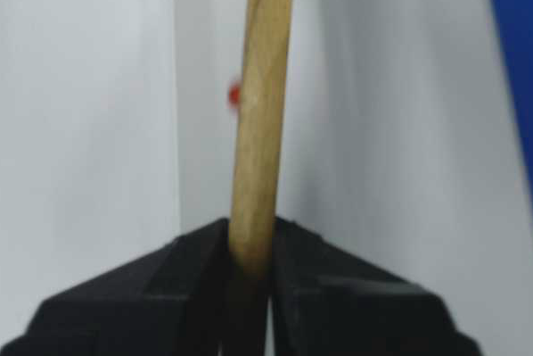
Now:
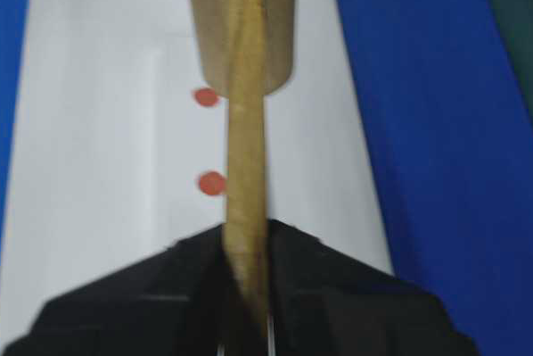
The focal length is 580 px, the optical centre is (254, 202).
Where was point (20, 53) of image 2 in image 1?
out of view
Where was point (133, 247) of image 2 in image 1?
[118, 193]
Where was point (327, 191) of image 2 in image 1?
[423, 88]
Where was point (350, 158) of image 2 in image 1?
[460, 31]
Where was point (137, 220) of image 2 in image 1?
[124, 148]
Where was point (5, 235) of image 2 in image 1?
out of view
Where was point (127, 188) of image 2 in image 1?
[106, 95]
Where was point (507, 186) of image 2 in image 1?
out of view
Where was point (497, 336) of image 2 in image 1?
out of view
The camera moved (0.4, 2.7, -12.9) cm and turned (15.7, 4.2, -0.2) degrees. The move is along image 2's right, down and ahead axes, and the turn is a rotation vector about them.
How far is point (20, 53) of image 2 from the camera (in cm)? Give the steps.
Same point in image 1: out of view, so can't triangulate
Estimated depth ~ 37.5 cm
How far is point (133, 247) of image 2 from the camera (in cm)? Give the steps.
Same point in image 1: (118, 193)
Lens distortion: small
Corrected for the turn = (118, 193) rotated by (-15.7, -4.2, 0.2) degrees = (66, 356)
Disparity in y = 356 - 247 = 109 px
Pixels from centre = 356 - 202 = 154 px
Depth = (focal length * move down - pixels from centre * move ahead) / disparity = (580 * 2.7 - 154 * (-12.9)) / 109 = (1566 - (-1986.6)) / 109 = 3552.6 / 109 = 32.6 cm
